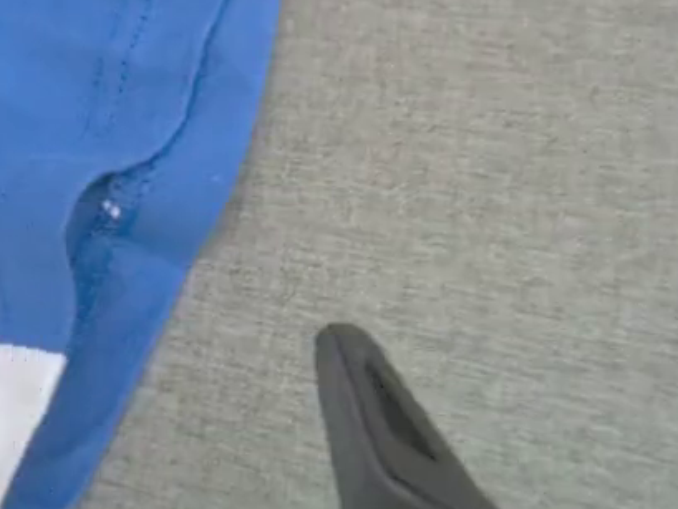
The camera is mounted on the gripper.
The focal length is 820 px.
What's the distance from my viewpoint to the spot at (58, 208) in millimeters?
129 mm
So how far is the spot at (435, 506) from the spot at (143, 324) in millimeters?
70 mm
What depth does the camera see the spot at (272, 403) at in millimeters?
136 mm
